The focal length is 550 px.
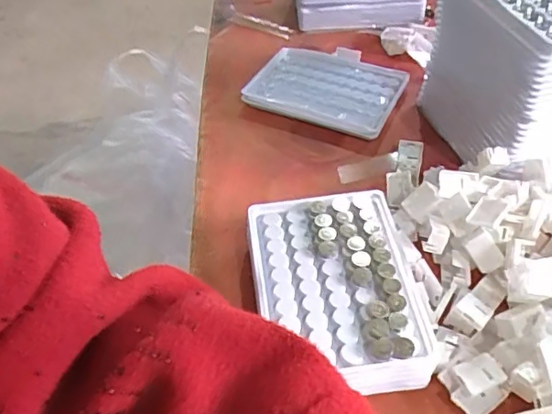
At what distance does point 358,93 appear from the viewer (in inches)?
19.59

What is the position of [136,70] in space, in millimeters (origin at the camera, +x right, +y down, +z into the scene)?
(-204, -200, 812)

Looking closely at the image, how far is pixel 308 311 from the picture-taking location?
32.8 cm

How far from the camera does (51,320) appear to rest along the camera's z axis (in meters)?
0.245

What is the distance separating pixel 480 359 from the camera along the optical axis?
1.058ft

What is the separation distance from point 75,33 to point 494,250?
4.910ft

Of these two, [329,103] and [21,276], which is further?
[329,103]

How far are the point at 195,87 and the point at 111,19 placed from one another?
0.850 m

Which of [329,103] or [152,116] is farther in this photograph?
[152,116]

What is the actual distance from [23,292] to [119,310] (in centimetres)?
4.4

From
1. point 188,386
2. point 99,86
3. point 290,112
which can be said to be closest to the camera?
point 188,386

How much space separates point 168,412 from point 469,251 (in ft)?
0.730

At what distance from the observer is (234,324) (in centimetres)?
26.1

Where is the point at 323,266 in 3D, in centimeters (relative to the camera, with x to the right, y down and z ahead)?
(3.0, 3.8, 34.8)

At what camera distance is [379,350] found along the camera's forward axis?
30.9cm

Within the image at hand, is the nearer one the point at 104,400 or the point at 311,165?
the point at 104,400

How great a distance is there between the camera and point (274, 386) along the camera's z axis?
0.243 metres

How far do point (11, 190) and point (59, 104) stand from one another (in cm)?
132.4

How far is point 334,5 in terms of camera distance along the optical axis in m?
0.552

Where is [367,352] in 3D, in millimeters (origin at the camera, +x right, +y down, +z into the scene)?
(51, 81, 311)

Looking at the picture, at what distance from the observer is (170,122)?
2.442 ft

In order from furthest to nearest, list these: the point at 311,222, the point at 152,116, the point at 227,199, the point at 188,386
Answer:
the point at 152,116, the point at 227,199, the point at 311,222, the point at 188,386

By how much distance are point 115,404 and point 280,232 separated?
0.535ft
